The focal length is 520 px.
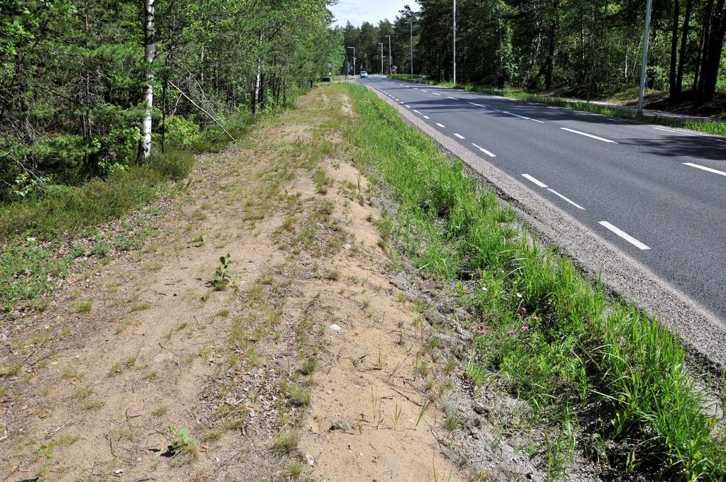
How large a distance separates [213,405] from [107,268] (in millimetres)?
3303

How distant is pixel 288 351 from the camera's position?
13.4 ft

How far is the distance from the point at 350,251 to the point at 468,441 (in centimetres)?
314

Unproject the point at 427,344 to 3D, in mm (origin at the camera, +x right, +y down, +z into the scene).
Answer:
(552, 877, 4383)

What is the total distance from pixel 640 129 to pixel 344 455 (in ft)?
58.4

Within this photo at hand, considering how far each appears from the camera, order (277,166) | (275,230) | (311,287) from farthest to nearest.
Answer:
(277,166)
(275,230)
(311,287)

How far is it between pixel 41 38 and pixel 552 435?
29.6 feet

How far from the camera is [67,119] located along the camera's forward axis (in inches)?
421

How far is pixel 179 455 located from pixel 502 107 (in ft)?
85.9

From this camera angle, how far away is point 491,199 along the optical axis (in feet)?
26.2

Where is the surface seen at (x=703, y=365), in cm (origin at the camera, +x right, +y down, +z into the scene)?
(267, 98, 404)

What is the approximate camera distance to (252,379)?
373 cm

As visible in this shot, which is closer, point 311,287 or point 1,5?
point 311,287

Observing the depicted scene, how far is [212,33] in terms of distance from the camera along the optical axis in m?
12.1

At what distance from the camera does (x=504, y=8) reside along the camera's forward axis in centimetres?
4584

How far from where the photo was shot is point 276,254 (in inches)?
236

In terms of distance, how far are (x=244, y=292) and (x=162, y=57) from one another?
7665mm

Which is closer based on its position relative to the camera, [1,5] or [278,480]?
[278,480]

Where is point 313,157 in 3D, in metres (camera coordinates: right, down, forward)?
(-1.06, -1.81, 11.10)

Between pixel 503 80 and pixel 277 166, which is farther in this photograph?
pixel 503 80

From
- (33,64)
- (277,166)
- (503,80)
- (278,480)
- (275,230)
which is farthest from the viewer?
(503,80)

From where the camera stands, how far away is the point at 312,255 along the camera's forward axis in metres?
5.98

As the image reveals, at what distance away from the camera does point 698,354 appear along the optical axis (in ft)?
13.6
